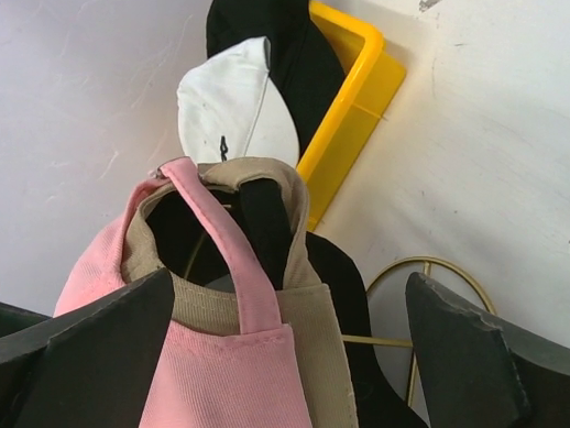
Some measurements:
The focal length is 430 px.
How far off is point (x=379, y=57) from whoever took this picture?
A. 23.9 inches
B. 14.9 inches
B. 14.9 inches
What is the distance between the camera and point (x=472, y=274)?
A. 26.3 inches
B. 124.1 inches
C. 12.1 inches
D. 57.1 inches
C. 12.1 inches
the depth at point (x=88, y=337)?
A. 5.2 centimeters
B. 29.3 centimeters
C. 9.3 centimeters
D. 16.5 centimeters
C. 9.3 centimeters
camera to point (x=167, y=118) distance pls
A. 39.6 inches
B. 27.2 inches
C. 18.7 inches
B. 27.2 inches
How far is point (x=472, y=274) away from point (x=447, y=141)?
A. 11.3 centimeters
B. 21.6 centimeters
A. 11.3 centimeters
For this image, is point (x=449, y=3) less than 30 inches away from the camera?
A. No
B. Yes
B. Yes
